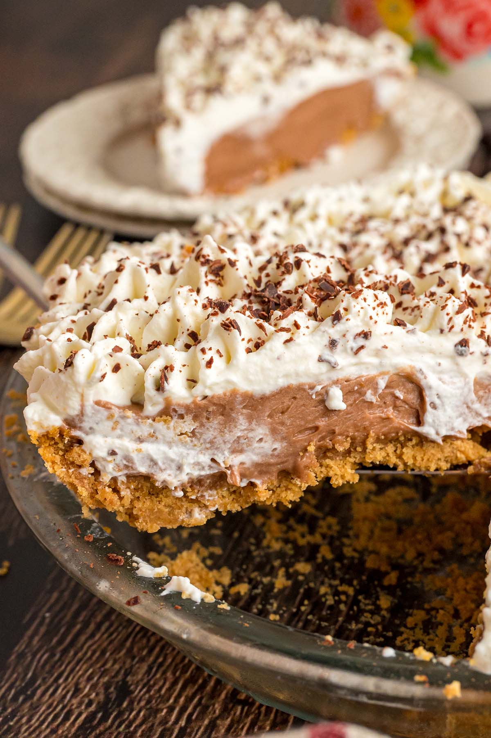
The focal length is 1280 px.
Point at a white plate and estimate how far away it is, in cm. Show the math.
Location: (123, 152)
Opposite edges: (23, 163), (477, 137)
Size in the image = sqrt((477 - 23)^2 + (163 - 137)^2) = 455 px
Actual size ≈ 20.0 cm
Distance from the camera = focal length * actual size / size in the image = 1280 * 20.0 / 455 = 56.3 cm
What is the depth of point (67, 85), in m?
0.694
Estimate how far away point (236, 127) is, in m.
0.555
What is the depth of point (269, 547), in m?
0.379
